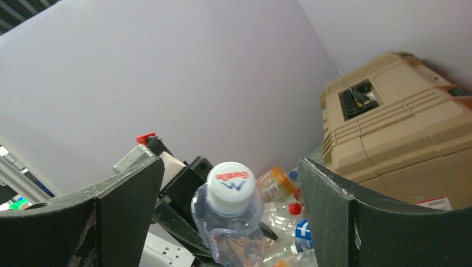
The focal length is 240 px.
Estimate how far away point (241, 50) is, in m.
0.820
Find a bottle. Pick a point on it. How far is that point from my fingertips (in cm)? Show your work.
Where the fingertips would meet: pixel (231, 162), depth ≈ 14.9 cm
Bottle: pixel (226, 206), depth ≈ 18.4 cm
Ahead = object depth − fingertip depth = 18.4 − 14.9 = 3.5 cm
Right of the fingertips ≈ -0.5 cm
Down from the fingertips ≈ 3.7 cm
Total distance = √(ahead² + right² + down²) = √(3.5² + (-0.5)² + 3.7²) = 5.1 cm
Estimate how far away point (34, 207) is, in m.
0.073
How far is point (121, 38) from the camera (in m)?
0.717
